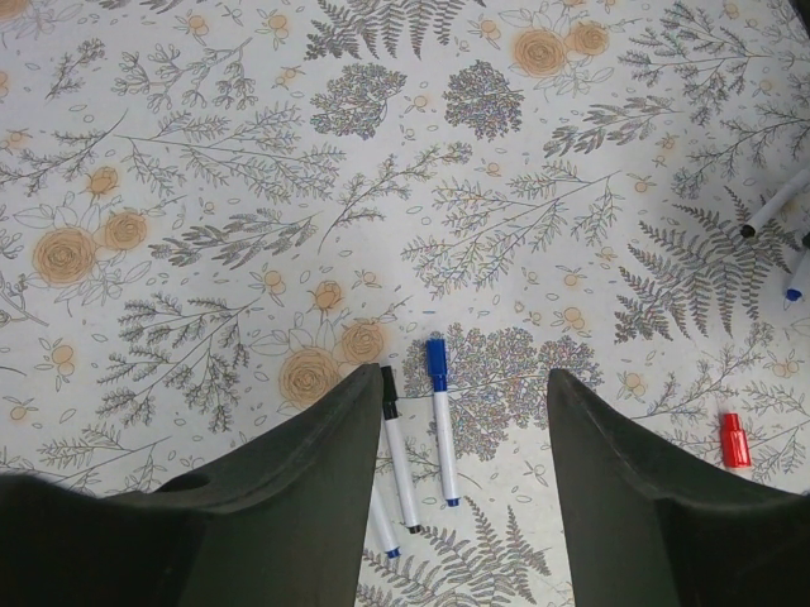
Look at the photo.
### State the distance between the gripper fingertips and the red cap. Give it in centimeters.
27.3

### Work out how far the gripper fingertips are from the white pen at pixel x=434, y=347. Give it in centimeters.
20.1

